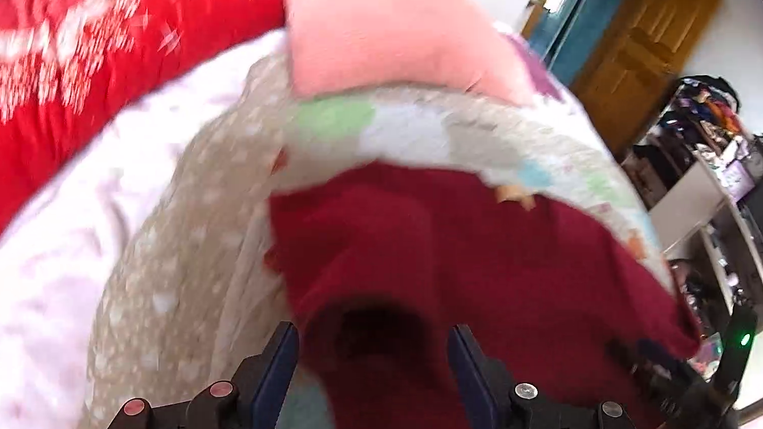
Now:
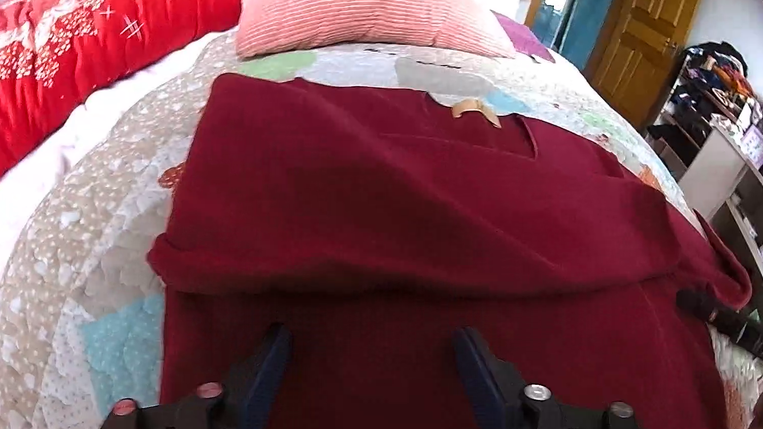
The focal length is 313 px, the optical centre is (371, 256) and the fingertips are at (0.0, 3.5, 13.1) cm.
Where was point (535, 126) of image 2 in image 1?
[556, 208]
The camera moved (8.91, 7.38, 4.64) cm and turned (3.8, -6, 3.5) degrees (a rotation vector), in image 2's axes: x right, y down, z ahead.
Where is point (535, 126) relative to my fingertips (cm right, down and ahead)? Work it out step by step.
Match in image 1: (556, 208)
Lens distortion: too large to triangulate
Depth: about 25.0 cm
Right of the camera: about 15.6 cm
Down from the camera: about -12.4 cm
From the fingertips = (right, down, depth) - fingertips = (15.6, -12.4, 25.0) - (0.0, 3.5, 13.1) = (15.6, -15.9, 11.9) cm
Between the fingers? no
